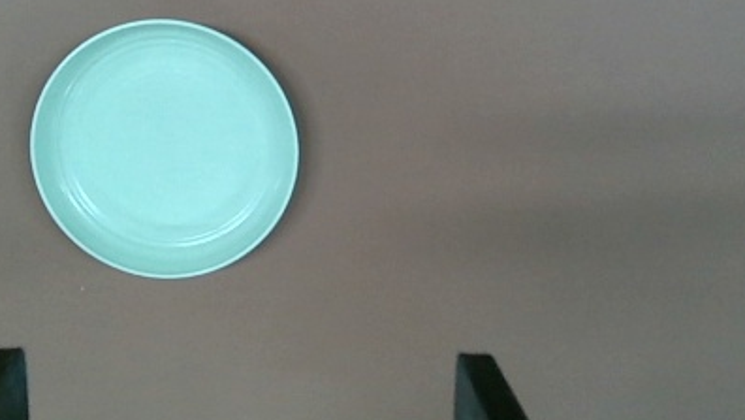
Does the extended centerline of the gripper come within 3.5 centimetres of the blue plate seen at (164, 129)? nope
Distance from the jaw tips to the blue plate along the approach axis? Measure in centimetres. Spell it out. forty centimetres
